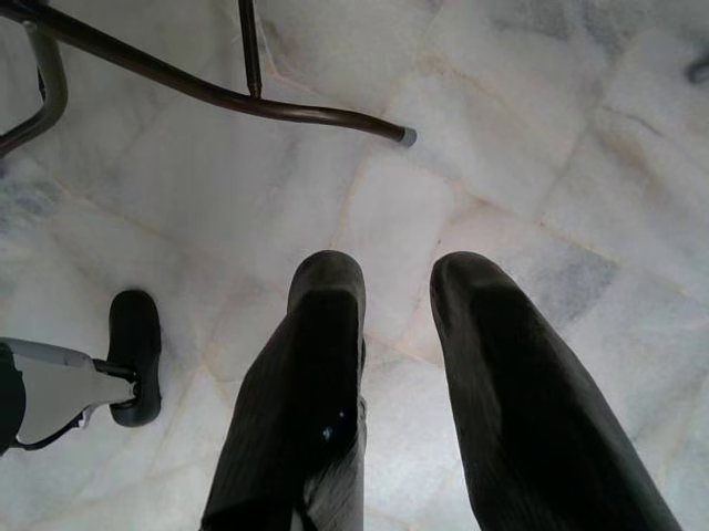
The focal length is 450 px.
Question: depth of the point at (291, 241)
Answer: 65.6 centimeters

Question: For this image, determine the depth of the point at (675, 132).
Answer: 65.0 centimeters

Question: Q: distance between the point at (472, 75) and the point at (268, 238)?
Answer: 38.8 centimeters

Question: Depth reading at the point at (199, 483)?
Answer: 65.2 centimeters

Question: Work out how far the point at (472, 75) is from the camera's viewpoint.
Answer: 66.2 centimeters

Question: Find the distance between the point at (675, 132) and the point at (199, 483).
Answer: 86.8 centimeters

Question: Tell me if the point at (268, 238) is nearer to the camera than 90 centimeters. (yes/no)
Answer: yes

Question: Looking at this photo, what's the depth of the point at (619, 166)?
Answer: 65.1 centimeters

